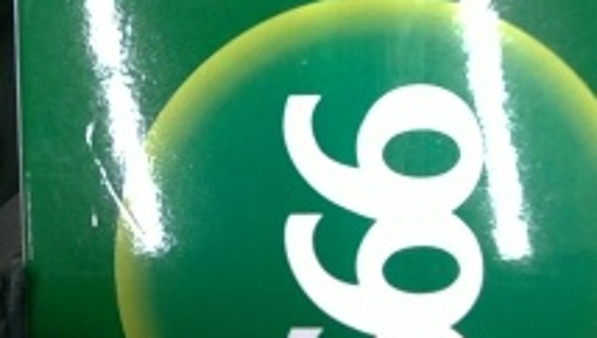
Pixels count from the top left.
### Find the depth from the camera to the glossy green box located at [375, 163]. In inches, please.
About 2.5 in.

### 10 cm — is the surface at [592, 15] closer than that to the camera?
Yes.

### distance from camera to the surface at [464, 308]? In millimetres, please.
About 65 mm.

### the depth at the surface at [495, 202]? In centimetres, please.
About 6.4 cm.

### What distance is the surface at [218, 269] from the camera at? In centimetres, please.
About 6.5 cm.

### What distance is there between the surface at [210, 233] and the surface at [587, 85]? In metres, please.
About 0.043 m.

